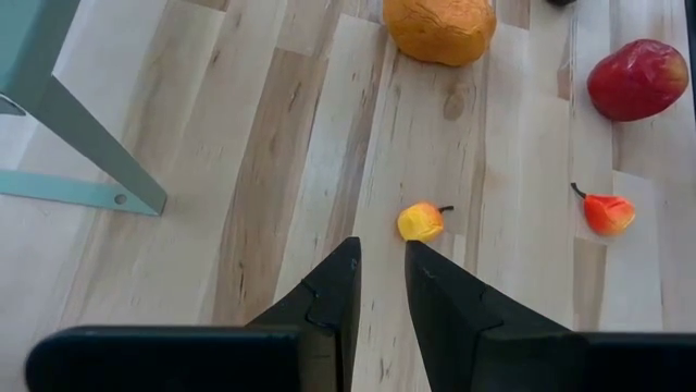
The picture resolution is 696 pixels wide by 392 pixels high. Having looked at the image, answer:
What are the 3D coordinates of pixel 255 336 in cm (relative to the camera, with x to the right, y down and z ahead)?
(-0.9, 1.3, 3.4)

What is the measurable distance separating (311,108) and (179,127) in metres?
0.098

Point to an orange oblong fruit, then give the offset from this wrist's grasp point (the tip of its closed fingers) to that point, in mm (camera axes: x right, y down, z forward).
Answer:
(442, 26), offset (58, -148, 152)

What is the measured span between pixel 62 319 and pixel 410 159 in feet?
0.837

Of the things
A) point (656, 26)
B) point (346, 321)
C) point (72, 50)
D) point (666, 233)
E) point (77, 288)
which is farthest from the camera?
point (656, 26)

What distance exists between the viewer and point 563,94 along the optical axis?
0.324 m

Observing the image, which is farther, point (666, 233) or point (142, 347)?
point (666, 233)

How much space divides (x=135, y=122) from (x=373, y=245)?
0.191m

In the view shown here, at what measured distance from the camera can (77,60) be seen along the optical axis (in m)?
0.249

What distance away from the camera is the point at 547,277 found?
0.277m

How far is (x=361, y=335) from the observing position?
0.242 m

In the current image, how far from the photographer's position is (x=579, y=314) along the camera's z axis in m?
0.275

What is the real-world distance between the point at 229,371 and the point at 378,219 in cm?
23.0

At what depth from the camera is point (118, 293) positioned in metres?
0.220

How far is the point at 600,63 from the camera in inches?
12.24

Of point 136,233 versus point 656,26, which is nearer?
point 136,233

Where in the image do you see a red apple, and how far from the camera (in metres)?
(638, 79), 0.281 metres

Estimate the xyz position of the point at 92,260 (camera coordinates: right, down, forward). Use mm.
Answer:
(-165, 39, 222)

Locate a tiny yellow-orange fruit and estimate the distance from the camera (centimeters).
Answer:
[420,221], 24.4 centimeters

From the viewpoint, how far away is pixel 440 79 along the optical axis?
30.2cm
